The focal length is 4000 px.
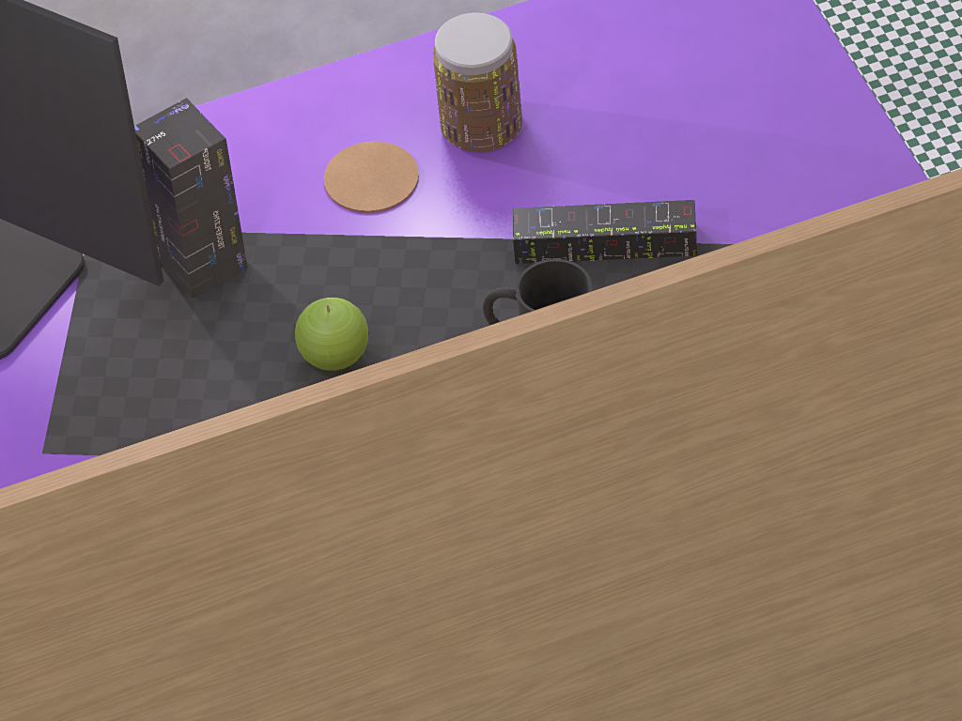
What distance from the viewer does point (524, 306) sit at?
3895 mm

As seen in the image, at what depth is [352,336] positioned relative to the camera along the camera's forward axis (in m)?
3.946

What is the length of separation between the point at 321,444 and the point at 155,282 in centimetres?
57.7

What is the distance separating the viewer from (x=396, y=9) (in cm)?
453.6

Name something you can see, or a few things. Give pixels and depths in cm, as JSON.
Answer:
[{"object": "coaster", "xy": [371, 176], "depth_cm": 415.3}, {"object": "jar", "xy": [477, 83], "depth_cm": 408.5}]

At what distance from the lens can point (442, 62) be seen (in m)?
4.092

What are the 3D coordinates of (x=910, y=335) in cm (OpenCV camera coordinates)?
(38.3, -2.2, 356.5)

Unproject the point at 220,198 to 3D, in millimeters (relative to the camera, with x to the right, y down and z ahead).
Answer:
(-260, -162, 3991)

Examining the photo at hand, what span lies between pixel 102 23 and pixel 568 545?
3.515 ft

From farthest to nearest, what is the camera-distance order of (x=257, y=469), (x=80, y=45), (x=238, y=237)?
(x=238, y=237)
(x=80, y=45)
(x=257, y=469)

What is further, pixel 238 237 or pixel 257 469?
pixel 238 237

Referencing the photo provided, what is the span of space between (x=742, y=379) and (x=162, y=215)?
753 millimetres

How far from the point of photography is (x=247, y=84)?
453.3 cm

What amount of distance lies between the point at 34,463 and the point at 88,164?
319 mm

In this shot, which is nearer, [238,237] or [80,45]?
[80,45]

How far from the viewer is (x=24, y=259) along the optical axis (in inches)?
161.44

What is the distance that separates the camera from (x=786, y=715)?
3928mm

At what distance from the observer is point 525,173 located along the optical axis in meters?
4.147
